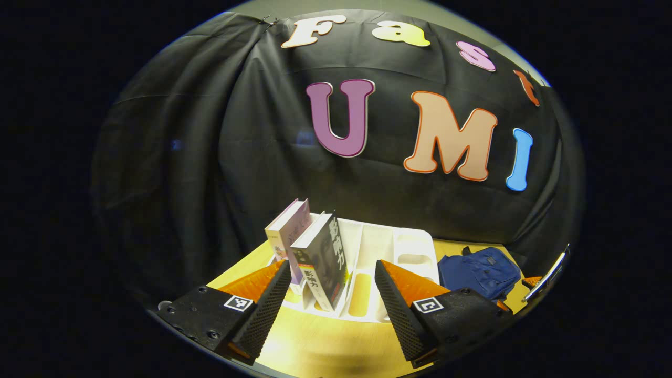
From where the camera sits, does pixel 331,86 lie nearer than pixel 323,273? Return a boolean. -> False
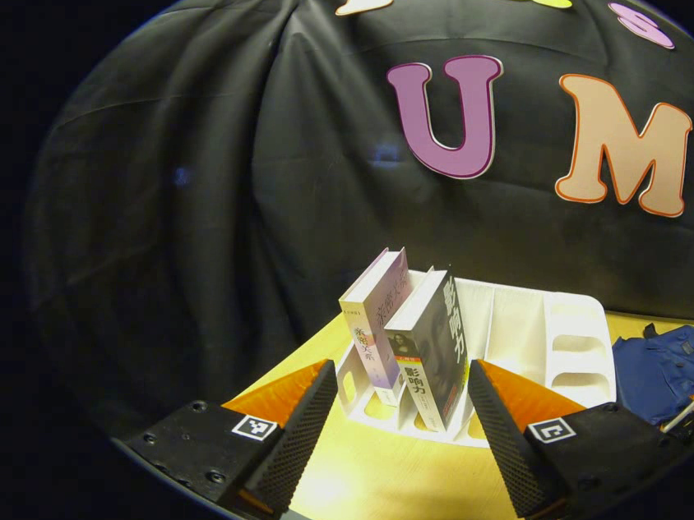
From where the camera sits, does pixel 449,150 lie nearer than pixel 501,322? Return a boolean. -> False
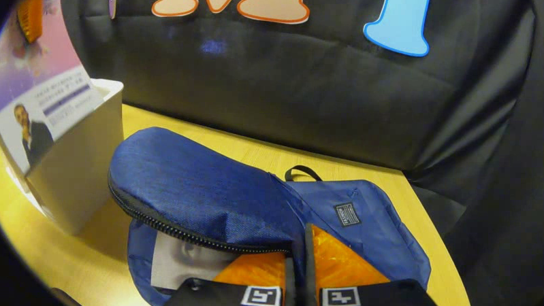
From where the camera sits, does pixel 235,121 lie nearer than pixel 329,241? Return a boolean. -> False
